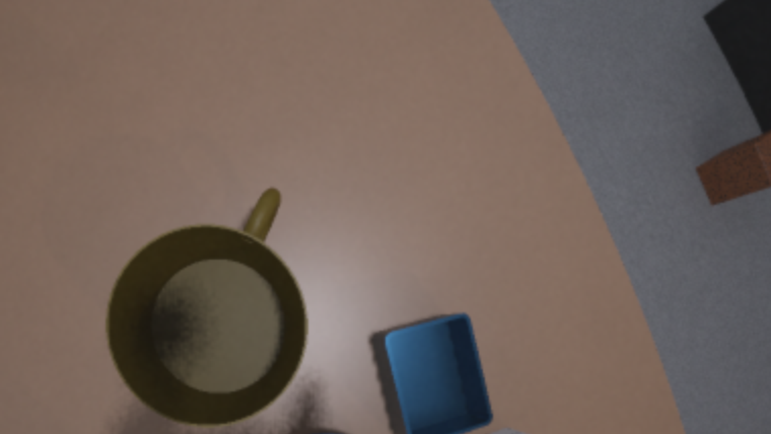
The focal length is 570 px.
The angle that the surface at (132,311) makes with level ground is 87 deg.
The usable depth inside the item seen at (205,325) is 9.1 cm.
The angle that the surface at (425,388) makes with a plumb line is 90 deg.
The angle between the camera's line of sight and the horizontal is 73 deg.
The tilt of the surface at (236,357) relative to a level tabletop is 0 deg.
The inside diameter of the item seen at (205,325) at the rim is 9.4 cm.
